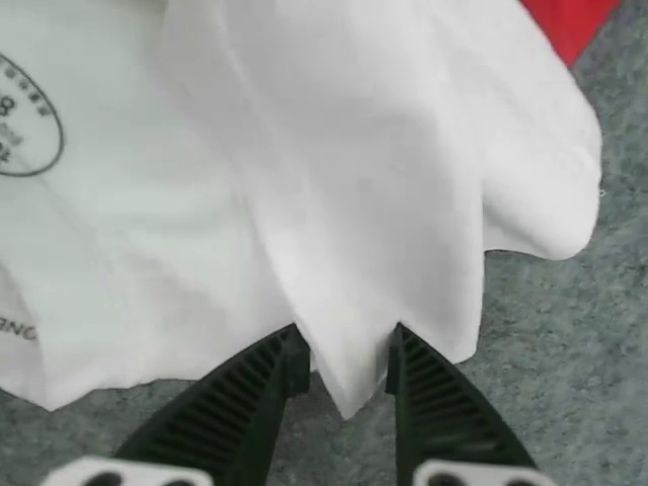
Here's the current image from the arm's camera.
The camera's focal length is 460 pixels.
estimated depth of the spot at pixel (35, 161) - 11 cm.
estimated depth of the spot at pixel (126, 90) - 11 cm.
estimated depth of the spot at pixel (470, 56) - 11 cm.
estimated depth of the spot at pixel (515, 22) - 11 cm.
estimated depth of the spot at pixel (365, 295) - 13 cm.
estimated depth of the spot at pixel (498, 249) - 14 cm.
